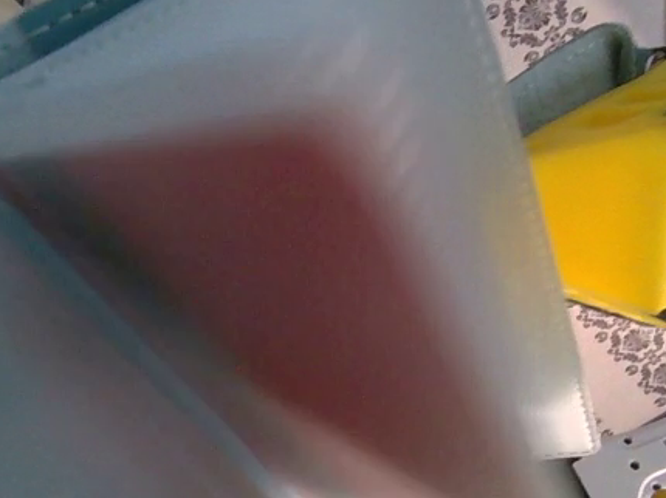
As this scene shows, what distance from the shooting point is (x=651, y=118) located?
0.331 ft

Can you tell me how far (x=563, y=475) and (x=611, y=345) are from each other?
35.0 cm

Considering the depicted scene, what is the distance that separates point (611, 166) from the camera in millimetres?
99

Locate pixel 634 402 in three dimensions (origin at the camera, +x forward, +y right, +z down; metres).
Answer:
(0.710, 0.367, 0.187)

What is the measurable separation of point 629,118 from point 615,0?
556 millimetres

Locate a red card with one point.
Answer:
(288, 283)

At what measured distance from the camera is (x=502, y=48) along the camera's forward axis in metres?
0.607

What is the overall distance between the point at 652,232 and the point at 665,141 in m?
0.015

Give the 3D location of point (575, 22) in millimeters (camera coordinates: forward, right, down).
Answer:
(586, 232, -216)

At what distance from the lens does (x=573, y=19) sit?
58.6 centimetres

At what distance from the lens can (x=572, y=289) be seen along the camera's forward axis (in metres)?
0.107

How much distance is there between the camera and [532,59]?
60.5cm

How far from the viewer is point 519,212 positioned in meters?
0.099

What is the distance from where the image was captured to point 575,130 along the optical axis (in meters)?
0.108
